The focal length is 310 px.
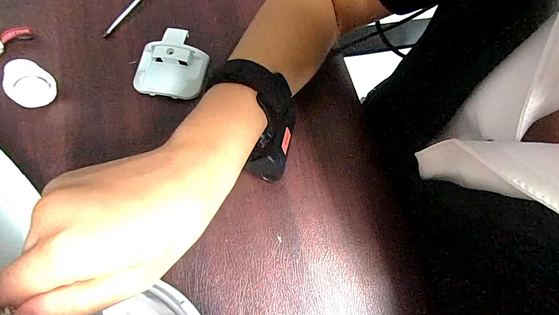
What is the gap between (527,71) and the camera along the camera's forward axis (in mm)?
150

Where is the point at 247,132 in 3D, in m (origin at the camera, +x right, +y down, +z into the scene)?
(-0.022, -0.017, 0.213)

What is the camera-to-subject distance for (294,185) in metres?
0.302

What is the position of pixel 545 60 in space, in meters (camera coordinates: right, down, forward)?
(0.110, -0.040, 0.127)

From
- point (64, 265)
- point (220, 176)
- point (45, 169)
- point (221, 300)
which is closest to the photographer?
point (64, 265)

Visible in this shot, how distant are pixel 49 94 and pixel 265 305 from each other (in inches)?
12.18

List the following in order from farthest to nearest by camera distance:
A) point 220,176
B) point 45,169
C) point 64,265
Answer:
1. point 45,169
2. point 220,176
3. point 64,265

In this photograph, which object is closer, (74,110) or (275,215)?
(275,215)

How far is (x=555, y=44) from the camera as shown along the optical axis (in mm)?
124

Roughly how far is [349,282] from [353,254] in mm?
25

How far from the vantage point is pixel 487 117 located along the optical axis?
0.171 metres

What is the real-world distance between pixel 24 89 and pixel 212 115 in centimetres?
24.7

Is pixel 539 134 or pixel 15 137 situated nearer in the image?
pixel 539 134

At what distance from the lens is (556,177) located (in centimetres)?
12.3

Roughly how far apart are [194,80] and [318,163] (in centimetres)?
16.0

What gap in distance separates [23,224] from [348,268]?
0.849 feet

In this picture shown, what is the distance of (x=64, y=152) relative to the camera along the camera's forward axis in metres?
0.320

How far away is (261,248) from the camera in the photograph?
0.283 meters

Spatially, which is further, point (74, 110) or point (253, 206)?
point (74, 110)

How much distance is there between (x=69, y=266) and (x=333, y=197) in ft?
0.725

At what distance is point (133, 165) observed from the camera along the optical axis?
0.560 feet

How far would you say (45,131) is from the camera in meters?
0.324

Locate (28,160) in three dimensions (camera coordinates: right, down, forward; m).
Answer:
(-0.255, 0.003, 0.312)
